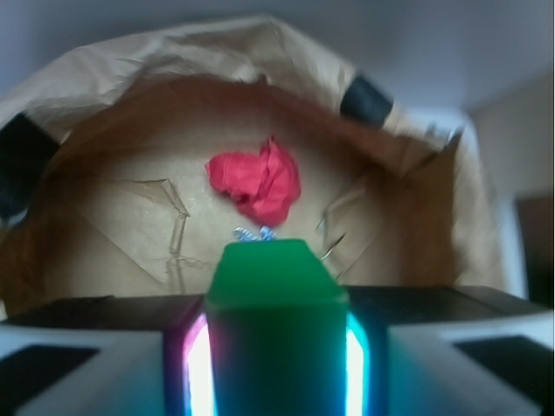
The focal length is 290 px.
I'd like the distance from the camera to the crumpled red cloth at (256, 182). Use m. Roughly is fine. Use a full sentence.
In camera coordinates, the crumpled red cloth at (256, 182) has a depth of 0.16 m.
What's the spatial distance between the crumpled red cloth at (256, 182) and the point at (450, 120) (m)? Roughly is fine. Use a full sentence.
The distance of the crumpled red cloth at (256, 182) from the point at (450, 120) is about 0.18 m.
How much is the distance from the point at (100, 286) to the point at (246, 237) (m)? Roughly is fine. Use a full sentence.
From the point at (100, 286) to the point at (246, 237) it is 0.10 m.
Can you see whether the point at (264, 73) or the point at (450, 120) is farther from the camera? Use a full sentence.
Of the point at (264, 73) and the point at (450, 120), the one sitting further away is the point at (450, 120).
For this image, determine the depth of the point at (100, 286). Use m. Roughly is fine. Answer in a sentence.
The distance from the camera to the point at (100, 286) comes out to 0.17 m.
Could you estimate how far the point at (246, 237) is from the camera (m)? Roughly is fine. Tell me briefly.
The point at (246, 237) is at a depth of 0.18 m.
Now find how far the point at (526, 152) is from the point at (264, 73). Use m. Roughly is fine. Use a full sentence.
In the real scene, the point at (264, 73) and the point at (526, 152) are separated by 0.20 m, point to point.
Give the depth of the point at (56, 269) relative to the camera. Use m. Roughly is fine. Use a full sentence.
As far as I can tell, the point at (56, 269) is 0.17 m from the camera.
